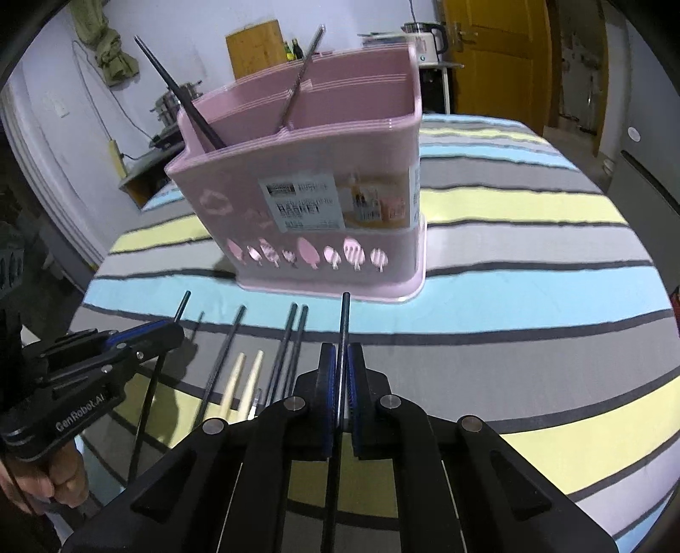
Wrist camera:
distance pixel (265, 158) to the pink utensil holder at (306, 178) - 2.1 cm
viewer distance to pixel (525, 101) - 103.9 cm
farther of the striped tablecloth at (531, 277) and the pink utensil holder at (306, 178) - The striped tablecloth
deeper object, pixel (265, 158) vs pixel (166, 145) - Pixel (166, 145)
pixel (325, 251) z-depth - 14.8 cm
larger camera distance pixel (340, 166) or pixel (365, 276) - Pixel (365, 276)
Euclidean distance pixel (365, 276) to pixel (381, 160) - 7.7 cm
